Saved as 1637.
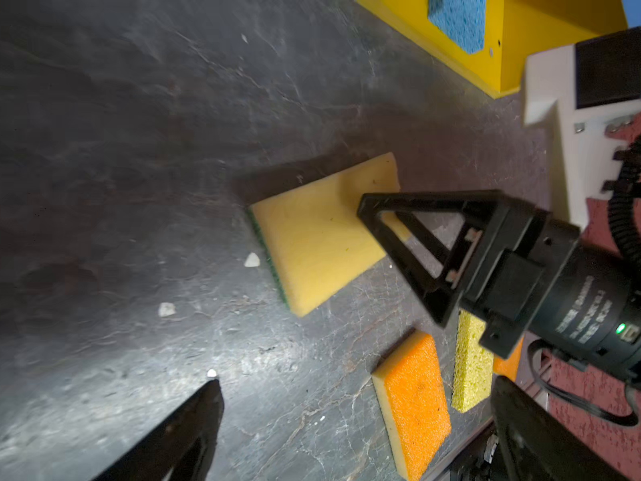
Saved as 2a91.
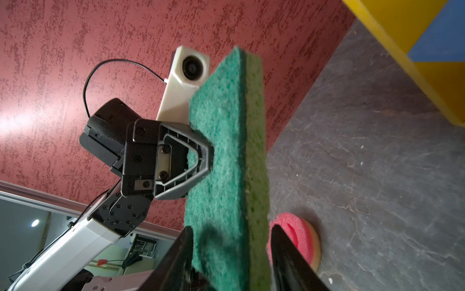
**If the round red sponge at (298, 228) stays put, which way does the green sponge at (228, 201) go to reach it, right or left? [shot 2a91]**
right

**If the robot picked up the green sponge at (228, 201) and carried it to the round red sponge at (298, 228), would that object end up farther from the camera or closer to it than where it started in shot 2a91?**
farther

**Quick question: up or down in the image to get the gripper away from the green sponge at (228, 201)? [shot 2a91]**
down

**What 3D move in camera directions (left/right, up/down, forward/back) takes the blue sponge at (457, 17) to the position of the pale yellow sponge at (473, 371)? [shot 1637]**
right by 51 millimeters, down by 343 millimeters, forward by 83 millimeters

